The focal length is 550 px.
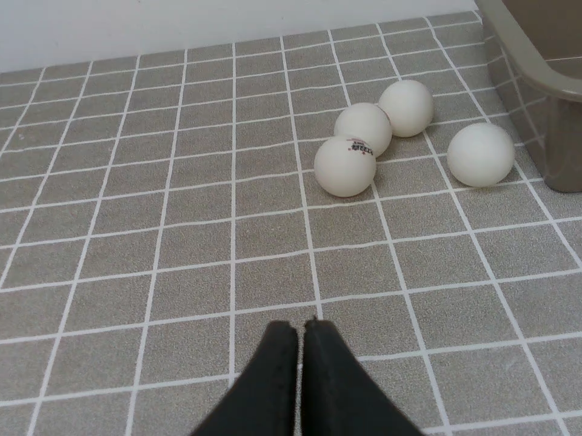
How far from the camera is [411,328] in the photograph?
0.913 feet

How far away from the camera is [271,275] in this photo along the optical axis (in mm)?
312

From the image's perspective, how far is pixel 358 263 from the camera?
1.029ft

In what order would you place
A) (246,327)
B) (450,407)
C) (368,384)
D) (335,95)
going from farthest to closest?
1. (335,95)
2. (246,327)
3. (450,407)
4. (368,384)

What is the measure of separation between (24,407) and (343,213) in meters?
0.205

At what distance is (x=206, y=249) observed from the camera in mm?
331

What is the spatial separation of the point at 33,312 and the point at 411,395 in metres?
0.207

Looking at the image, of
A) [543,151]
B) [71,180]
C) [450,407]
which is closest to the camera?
[450,407]

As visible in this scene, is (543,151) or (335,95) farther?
(335,95)

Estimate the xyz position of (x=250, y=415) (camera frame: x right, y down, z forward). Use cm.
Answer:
(-0.6, 2.8, 7.8)

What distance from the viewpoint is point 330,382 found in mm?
88

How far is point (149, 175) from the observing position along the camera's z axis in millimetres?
391

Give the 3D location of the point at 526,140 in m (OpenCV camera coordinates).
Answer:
(0.159, -0.053, 0.372)

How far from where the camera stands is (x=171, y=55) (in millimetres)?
533

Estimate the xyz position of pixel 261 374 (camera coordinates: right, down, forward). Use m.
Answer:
(-0.005, 0.026, 0.091)

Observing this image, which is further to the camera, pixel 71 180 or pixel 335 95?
pixel 335 95

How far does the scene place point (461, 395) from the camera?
0.249 meters

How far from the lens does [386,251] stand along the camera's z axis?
0.320 metres

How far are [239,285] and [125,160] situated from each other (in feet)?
0.520

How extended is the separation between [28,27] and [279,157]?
0.970ft

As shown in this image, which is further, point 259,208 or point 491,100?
point 491,100

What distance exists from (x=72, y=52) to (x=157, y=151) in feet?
0.647

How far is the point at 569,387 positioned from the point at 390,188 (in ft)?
0.528
